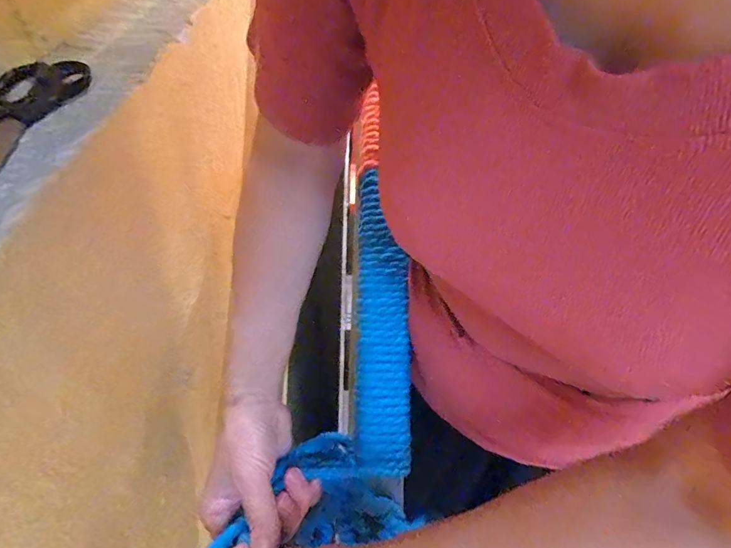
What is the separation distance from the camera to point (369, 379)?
38.2cm

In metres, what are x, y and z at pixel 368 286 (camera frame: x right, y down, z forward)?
(0.004, 0.012, 0.391)

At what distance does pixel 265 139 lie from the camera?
1.085ft

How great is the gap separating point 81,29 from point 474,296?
0.546m

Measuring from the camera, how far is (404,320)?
0.383 m

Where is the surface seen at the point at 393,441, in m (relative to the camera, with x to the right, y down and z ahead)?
(0.027, 0.151, 0.372)

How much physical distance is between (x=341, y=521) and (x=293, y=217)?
0.263 m

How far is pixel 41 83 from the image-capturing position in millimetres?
367

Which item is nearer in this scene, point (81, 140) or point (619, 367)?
point (619, 367)

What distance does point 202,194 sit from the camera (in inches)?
20.44

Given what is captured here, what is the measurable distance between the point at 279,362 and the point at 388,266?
0.133m

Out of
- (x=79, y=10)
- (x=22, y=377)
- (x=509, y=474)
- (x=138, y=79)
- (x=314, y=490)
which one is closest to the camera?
(x=22, y=377)

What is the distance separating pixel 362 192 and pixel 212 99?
29.9 centimetres

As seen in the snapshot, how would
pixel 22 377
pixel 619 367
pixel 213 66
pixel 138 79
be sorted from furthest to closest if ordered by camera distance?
1. pixel 213 66
2. pixel 138 79
3. pixel 22 377
4. pixel 619 367

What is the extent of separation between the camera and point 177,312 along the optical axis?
1.475 feet

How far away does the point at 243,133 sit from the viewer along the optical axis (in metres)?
0.673

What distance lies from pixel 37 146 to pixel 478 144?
1.068 feet

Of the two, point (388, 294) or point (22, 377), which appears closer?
point (22, 377)

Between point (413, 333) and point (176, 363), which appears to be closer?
point (413, 333)

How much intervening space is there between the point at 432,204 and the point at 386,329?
15.5 cm

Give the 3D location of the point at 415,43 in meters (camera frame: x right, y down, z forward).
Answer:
(0.028, -0.127, 0.222)

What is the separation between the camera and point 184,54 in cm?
48.4

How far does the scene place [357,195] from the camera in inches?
16.15
